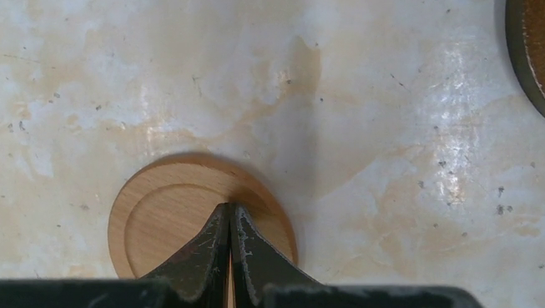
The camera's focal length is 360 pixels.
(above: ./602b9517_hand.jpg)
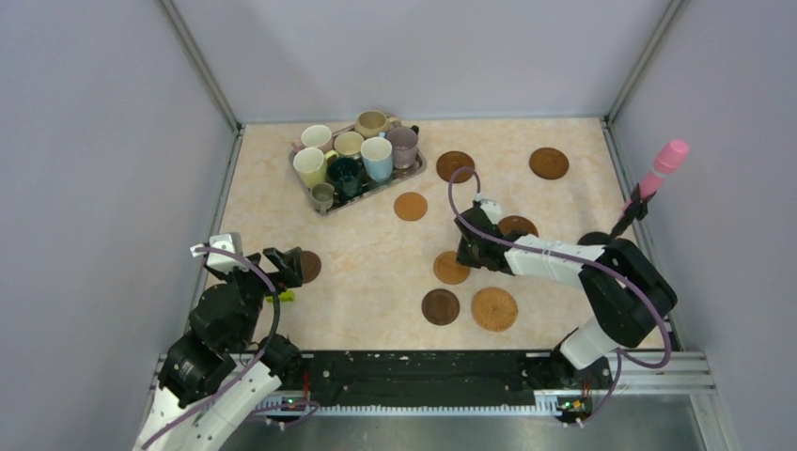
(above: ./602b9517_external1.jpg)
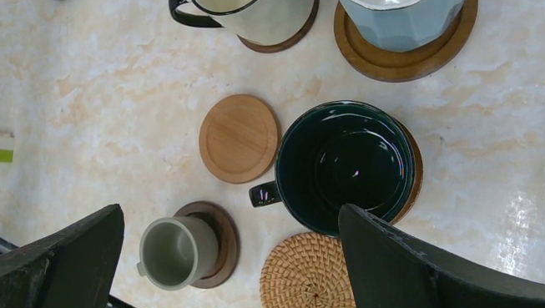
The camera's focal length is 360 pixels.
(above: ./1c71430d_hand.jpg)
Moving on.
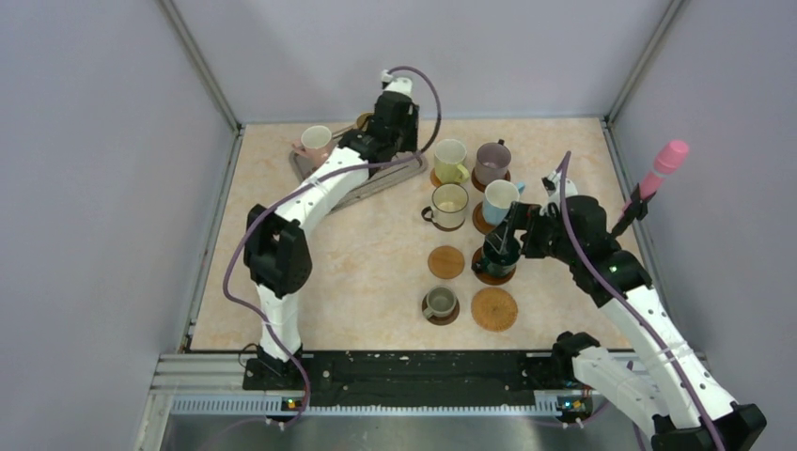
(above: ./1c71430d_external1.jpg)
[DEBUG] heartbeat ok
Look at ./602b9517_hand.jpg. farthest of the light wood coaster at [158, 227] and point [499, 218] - The light wood coaster at [158, 227].
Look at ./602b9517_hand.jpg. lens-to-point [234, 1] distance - 5.3 in.
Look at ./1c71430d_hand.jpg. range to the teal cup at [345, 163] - 12.4 in.
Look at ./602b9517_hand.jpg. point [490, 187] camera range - 5.4 in.
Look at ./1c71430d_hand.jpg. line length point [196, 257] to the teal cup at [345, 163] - 6.0 in.
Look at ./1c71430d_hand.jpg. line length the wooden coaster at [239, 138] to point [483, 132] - 8.2 in.
